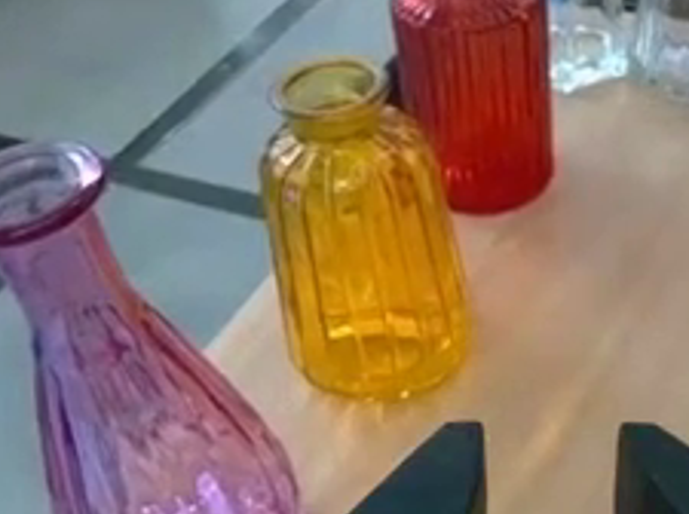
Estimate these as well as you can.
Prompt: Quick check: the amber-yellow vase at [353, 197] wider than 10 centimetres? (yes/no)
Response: no

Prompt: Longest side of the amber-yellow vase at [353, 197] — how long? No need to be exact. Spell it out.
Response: eleven centimetres

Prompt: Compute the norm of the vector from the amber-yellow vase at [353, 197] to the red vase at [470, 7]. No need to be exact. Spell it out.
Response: ten centimetres

